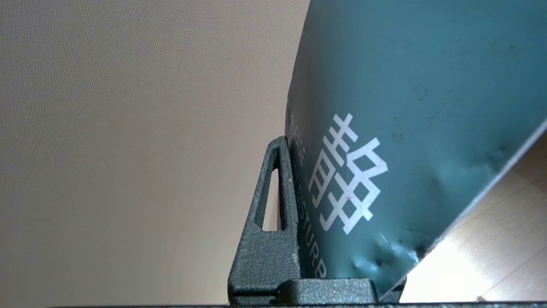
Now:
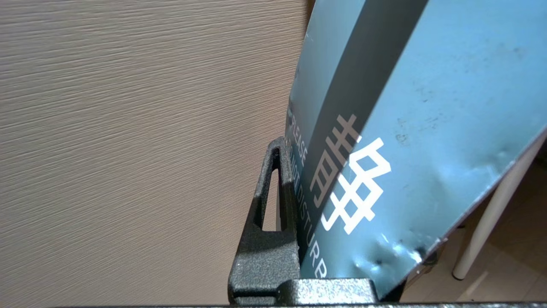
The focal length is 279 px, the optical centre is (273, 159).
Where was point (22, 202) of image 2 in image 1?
out of view
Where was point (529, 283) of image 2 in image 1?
[522, 187]
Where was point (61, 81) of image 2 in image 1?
out of view
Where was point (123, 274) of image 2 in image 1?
out of view
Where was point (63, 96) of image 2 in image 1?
out of view
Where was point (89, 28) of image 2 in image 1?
out of view
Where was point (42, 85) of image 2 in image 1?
out of view
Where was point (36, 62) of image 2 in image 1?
out of view
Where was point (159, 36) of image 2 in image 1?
out of view
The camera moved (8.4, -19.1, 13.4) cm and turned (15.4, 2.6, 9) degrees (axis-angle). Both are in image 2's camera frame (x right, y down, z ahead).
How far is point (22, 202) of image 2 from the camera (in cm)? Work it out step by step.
In image 1: out of view, so can't triangulate
Estimated depth ≈ 10.8 cm
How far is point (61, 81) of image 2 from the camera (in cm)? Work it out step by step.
In image 1: out of view, so can't triangulate
Estimated depth ≈ 10.0 cm
